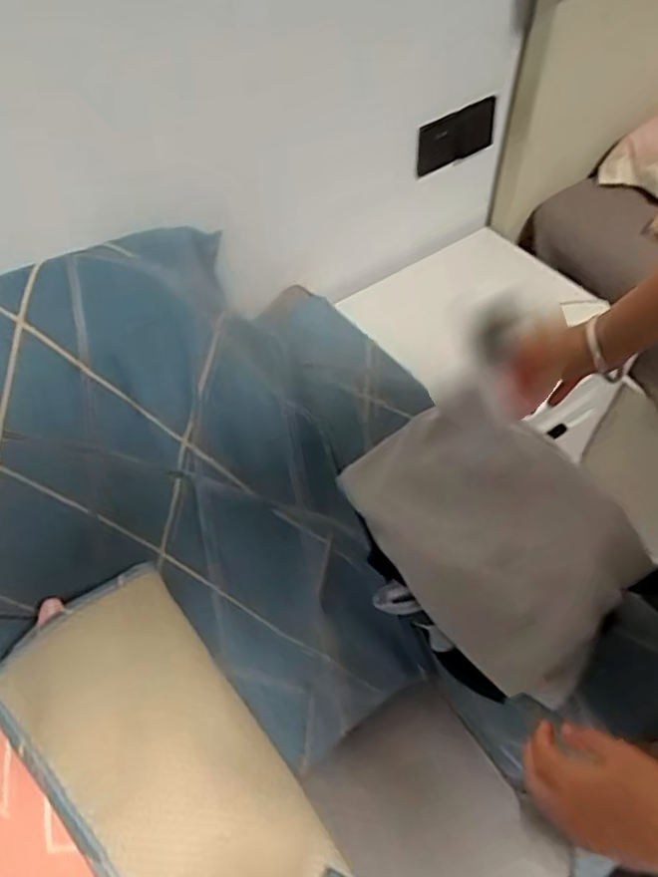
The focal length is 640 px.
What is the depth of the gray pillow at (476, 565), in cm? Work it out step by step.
Opposite edges: (353, 462), (576, 687)
True size: about 36.5 cm
Apparent size = sqrt((576 - 353)^2 + (687 - 462)^2) = 317 px
Distance from the camera = focal length * true size / apparent size = 640 * 36.5 / 317 = 73.7 cm
